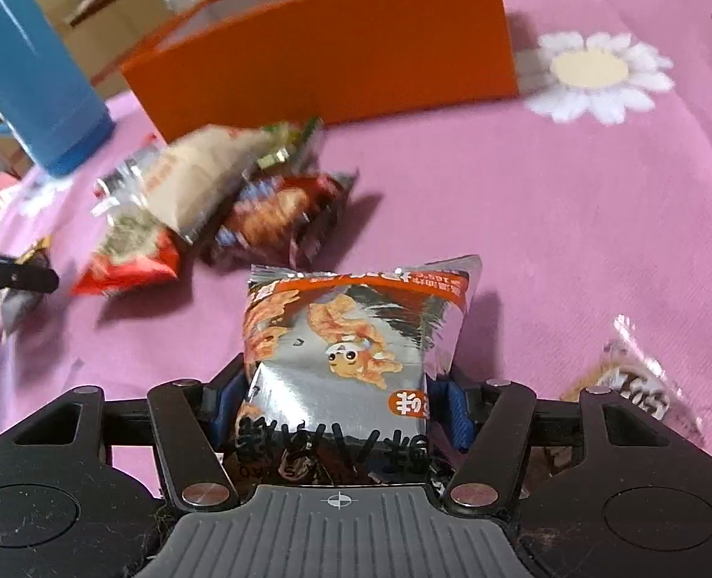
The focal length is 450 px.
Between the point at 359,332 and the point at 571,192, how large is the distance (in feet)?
0.507

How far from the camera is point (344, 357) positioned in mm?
112

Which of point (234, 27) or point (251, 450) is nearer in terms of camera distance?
point (251, 450)

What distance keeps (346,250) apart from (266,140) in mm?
106

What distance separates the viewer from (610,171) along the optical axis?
0.683 ft

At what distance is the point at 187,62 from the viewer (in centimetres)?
28.0

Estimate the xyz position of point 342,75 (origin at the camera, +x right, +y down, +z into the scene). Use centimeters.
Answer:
(-0.8, -14.1, 27.7)

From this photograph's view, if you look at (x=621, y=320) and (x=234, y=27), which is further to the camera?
(x=234, y=27)

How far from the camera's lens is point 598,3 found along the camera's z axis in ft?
1.079

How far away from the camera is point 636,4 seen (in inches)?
12.26

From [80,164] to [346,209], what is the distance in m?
0.429

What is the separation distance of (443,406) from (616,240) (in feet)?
0.432

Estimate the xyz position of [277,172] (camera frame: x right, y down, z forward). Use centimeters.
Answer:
(-4.8, -7.1, 26.9)

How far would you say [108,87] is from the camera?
1288 millimetres

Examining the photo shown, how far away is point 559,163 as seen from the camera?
224 millimetres

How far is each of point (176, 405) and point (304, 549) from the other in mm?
48

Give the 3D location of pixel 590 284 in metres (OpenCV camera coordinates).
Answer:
(0.100, -0.001, 0.176)

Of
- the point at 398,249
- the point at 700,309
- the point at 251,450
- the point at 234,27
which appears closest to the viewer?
the point at 251,450

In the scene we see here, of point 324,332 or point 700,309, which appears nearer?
point 324,332

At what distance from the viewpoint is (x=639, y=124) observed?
0.221m

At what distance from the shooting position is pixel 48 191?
481mm

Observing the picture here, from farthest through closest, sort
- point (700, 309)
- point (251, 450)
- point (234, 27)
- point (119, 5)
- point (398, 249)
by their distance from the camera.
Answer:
point (119, 5), point (234, 27), point (398, 249), point (700, 309), point (251, 450)

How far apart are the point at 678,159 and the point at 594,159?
51 mm
